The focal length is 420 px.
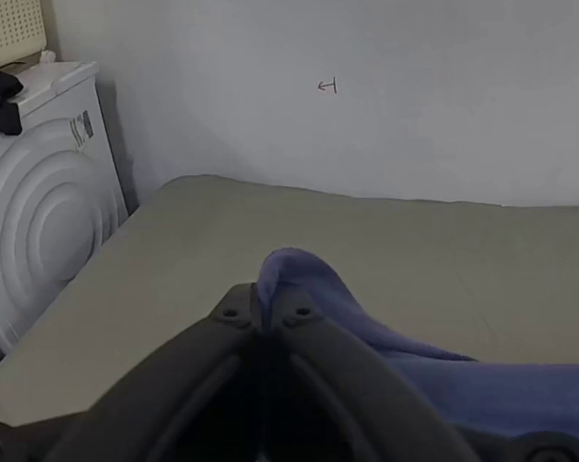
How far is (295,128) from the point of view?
1.027 metres

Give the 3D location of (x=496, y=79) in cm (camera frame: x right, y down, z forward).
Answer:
(48.0, -31.9, 82.8)

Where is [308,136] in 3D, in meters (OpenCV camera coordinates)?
(0.049, -0.238, 1.032)

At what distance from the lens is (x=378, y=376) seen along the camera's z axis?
0.259 ft

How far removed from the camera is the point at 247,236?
913 mm

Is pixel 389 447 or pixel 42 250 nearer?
pixel 389 447

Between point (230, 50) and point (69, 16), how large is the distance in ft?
1.717

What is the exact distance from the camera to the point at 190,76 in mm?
1007

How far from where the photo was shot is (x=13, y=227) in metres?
0.759

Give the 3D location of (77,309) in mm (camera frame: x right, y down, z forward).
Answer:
(-398, 171, 735)

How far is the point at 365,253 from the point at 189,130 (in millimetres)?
600

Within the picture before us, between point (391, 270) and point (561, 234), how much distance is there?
1.400ft

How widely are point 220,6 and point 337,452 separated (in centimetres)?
99.5

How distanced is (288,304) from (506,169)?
3.358 feet

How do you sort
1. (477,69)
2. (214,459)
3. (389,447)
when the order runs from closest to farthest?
(389,447), (214,459), (477,69)

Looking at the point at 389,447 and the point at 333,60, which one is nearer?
the point at 389,447

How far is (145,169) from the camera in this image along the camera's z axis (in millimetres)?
1240

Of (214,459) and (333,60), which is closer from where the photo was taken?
(214,459)

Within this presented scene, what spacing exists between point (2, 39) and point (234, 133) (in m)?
0.673

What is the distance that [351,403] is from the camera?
7.3cm

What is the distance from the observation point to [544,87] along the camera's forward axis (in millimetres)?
809

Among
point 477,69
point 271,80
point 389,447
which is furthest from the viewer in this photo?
point 271,80

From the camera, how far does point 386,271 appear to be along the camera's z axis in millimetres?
812
